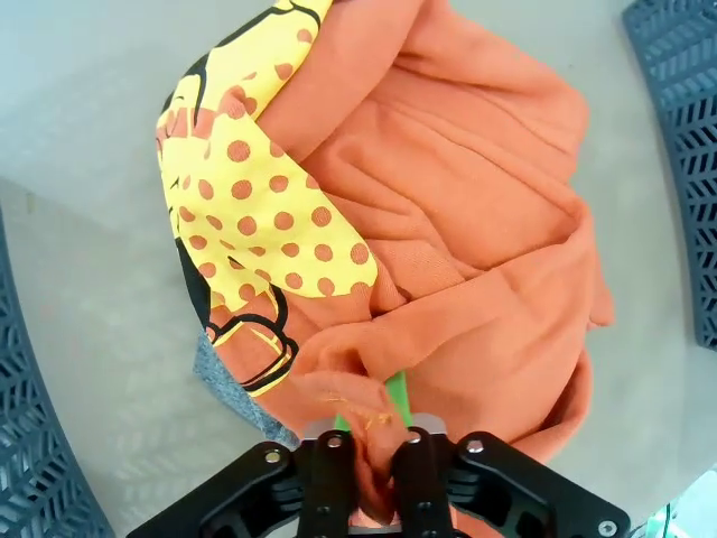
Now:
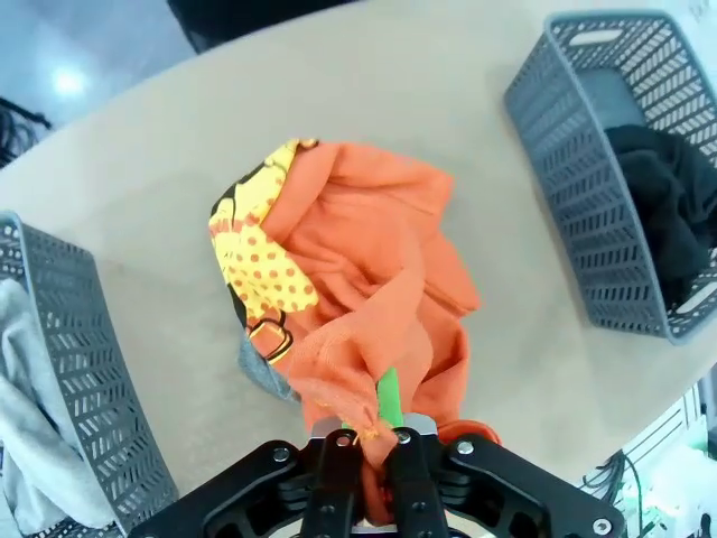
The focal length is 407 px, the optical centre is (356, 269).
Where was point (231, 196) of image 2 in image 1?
[197, 71]
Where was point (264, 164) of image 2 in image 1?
[274, 9]
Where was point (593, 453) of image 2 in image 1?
[655, 501]
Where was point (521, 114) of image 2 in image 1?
[654, 43]
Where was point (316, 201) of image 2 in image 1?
[366, 90]
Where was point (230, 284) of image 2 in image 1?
[180, 241]
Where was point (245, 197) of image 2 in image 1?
[228, 66]
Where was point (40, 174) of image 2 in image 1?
out of view
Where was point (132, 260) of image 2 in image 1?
[47, 185]
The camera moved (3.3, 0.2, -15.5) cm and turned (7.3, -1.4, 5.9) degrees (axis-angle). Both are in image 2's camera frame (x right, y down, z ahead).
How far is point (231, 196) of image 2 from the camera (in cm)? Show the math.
In image 1: (197, 71)
Lens distortion: too large to triangulate
Estimated depth ≈ 30.6 cm
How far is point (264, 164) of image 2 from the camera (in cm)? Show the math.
In image 1: (274, 9)
Lens distortion: too large to triangulate
Estimated depth ≈ 29.9 cm
